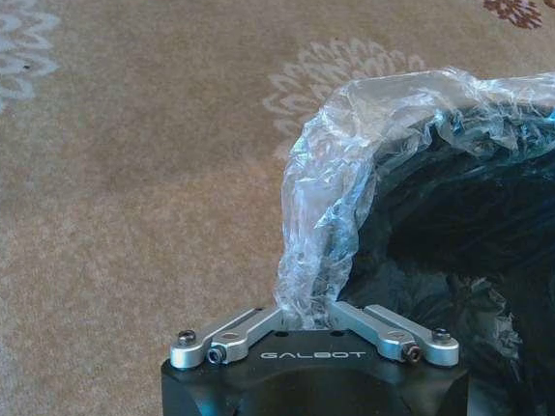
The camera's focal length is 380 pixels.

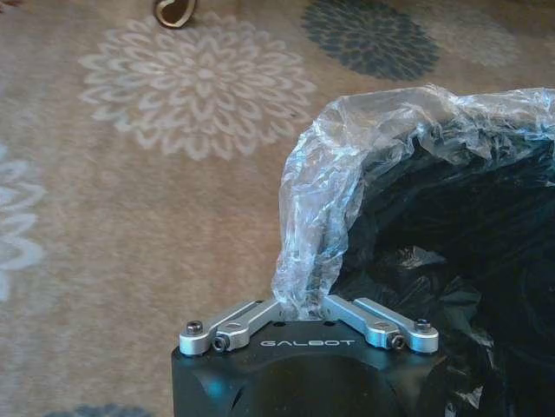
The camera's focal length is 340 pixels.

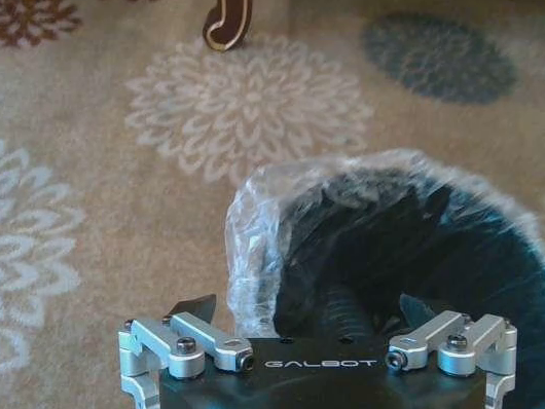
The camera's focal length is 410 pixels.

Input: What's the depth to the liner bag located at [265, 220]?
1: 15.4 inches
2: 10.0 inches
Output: 2: 10.0 inches
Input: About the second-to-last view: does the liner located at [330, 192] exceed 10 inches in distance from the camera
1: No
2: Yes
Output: 1: No
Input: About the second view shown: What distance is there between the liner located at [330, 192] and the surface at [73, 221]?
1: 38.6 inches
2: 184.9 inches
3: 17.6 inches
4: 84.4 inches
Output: 3: 17.6 inches
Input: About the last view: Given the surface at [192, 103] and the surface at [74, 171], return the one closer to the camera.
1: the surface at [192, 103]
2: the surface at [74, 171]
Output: 2: the surface at [74, 171]
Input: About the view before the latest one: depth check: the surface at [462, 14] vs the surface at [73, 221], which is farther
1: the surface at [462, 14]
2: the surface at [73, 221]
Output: 1: the surface at [462, 14]
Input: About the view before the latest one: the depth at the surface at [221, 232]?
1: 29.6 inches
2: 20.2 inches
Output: 2: 20.2 inches
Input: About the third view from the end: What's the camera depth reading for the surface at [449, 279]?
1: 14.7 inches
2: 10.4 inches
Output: 2: 10.4 inches
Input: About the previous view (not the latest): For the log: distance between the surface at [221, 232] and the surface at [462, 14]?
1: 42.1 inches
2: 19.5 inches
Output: 1: 42.1 inches
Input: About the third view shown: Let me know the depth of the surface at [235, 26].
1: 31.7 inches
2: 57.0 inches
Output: 1: 31.7 inches
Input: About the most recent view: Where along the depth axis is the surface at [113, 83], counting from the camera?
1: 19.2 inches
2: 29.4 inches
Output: 2: 29.4 inches
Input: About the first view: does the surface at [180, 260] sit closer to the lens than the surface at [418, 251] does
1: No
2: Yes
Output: 1: No
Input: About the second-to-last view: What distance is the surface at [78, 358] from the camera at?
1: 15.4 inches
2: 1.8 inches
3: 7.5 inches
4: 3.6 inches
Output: 1: 15.4 inches
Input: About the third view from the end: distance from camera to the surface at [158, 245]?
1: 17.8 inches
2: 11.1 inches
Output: 1: 17.8 inches
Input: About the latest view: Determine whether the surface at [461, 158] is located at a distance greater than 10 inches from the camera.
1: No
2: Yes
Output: 2: Yes
